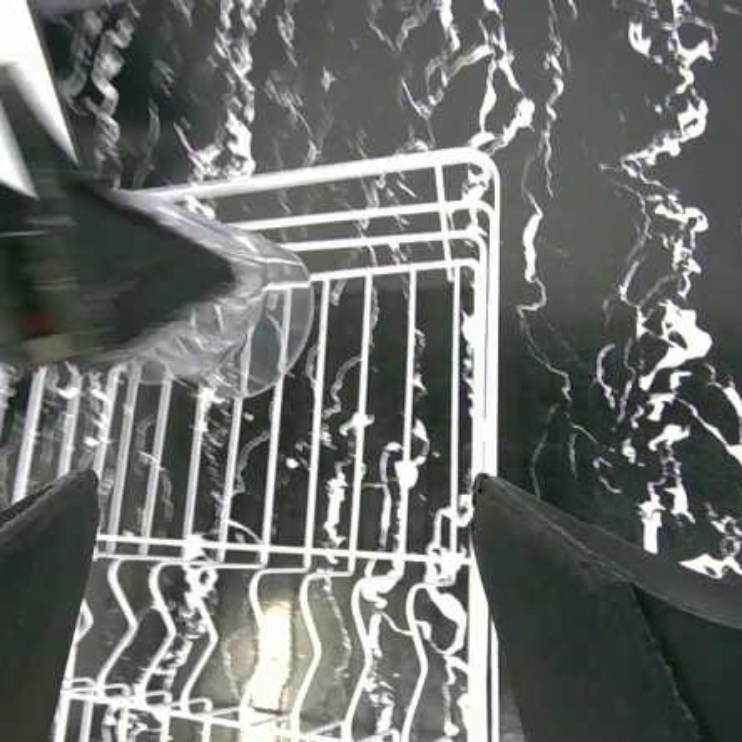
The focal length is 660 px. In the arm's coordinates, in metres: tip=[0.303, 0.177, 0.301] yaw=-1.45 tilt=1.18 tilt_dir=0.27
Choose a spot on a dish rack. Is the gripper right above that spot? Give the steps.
Dish rack: at (286, 642)
Where the gripper would land: (442, 561)
Offset right in the picture ≈ -0.105 m
Offset up in the picture ≈ -0.050 m
Picture right, in the arm's axes = (cos(yaw), sin(yaw)) = (cos(-1.45), sin(-1.45)) = (0.121, -0.993)
Picture up, in the arm's axes = (-sin(yaw), cos(yaw)) = (0.993, 0.121)
Move = offset right × picture right + offset up × picture up = -0.105 × (0.121, -0.993) + (-0.050) × (0.993, 0.121) = (-0.062, 0.098) m
Target = tip + move = (0.303, 0.177) + (-0.062, 0.098) = (0.241, 0.275) m
Distance to move = √((-0.062)² + 0.098²) = 0.116 m
Lined up (within 0.02 m)? 0.116 ≥ 0.02, so no
